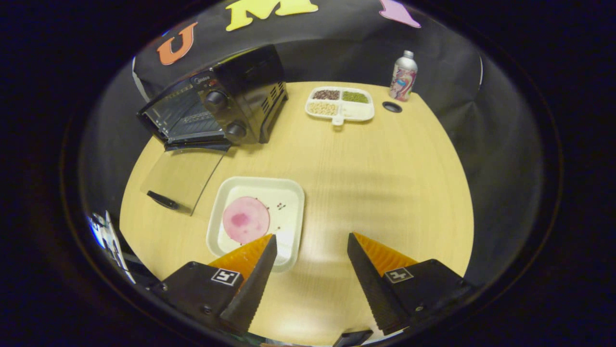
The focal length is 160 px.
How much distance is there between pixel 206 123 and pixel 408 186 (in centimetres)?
45.2

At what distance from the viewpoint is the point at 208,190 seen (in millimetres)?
264

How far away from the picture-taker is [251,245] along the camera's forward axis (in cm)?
11.8

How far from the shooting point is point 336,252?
18.6 cm

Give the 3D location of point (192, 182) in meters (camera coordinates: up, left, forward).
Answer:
(-0.016, 0.265, 0.276)

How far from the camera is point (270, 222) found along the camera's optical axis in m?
0.219

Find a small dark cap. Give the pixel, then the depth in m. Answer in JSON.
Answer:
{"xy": [391, 107], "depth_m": 0.324}

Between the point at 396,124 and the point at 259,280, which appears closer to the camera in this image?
the point at 259,280

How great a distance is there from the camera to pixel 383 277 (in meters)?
0.064

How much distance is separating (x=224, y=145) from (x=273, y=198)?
0.164 m

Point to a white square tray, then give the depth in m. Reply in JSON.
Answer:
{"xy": [284, 193], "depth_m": 0.244}

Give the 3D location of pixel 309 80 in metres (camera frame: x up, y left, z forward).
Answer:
(0.401, -0.001, 0.466)

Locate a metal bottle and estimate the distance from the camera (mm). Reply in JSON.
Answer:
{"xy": [403, 76], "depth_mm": 254}

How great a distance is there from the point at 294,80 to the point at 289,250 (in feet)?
1.951

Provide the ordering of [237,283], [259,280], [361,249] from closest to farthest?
[237,283] < [259,280] < [361,249]

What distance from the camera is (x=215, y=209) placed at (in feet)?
0.727

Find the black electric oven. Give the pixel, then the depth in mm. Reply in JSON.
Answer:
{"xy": [226, 103], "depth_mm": 176}

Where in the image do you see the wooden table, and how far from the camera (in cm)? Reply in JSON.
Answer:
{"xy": [385, 183], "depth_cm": 22.8}

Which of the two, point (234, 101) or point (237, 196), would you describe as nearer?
point (234, 101)

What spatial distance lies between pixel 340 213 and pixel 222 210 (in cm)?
20.0

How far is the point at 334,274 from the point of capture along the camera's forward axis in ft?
0.553

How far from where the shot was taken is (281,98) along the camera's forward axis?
0.343m

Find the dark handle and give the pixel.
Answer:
(162, 200)
